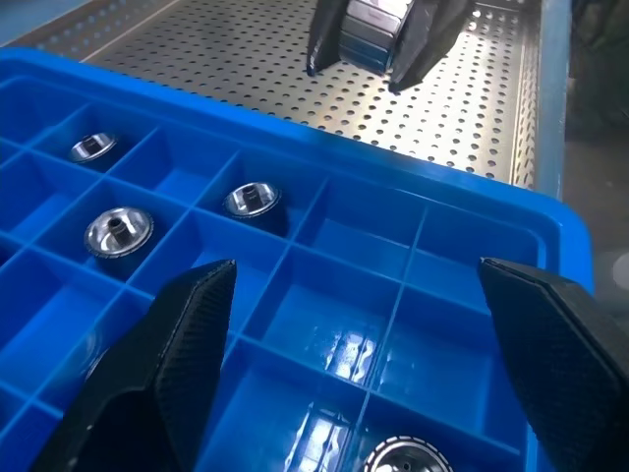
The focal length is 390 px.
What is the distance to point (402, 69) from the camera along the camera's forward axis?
13.4 centimetres

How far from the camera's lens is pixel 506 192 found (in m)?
0.186

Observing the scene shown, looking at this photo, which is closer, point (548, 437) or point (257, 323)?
point (548, 437)

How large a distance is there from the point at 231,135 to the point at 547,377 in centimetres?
19.7

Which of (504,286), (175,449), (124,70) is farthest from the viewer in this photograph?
(124,70)

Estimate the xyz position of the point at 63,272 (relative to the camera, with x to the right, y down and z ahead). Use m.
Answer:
(-0.126, 0.016, 0.194)

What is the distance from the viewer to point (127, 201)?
8.63 inches

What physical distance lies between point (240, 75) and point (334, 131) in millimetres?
125

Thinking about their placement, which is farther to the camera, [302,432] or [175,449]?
[302,432]

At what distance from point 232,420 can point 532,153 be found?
28.4 centimetres

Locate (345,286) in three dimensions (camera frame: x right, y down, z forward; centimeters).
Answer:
(1.7, 2.3, 19.8)

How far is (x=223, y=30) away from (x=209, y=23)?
2.8 cm

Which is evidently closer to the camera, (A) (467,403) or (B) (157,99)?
(A) (467,403)

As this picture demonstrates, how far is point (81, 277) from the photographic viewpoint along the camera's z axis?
19.0cm

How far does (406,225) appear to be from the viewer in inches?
8.51

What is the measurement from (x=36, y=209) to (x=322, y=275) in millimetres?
182

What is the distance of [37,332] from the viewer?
0.193 m

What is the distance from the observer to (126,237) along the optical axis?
202mm

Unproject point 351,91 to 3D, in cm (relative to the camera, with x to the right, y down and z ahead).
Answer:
(3.7, -14.3, 36.5)

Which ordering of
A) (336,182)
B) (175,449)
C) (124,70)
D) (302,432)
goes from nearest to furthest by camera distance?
(175,449) → (302,432) → (336,182) → (124,70)

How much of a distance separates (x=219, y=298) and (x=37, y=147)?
215 mm

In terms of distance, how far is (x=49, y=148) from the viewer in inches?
9.33

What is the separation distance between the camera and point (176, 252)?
204 millimetres
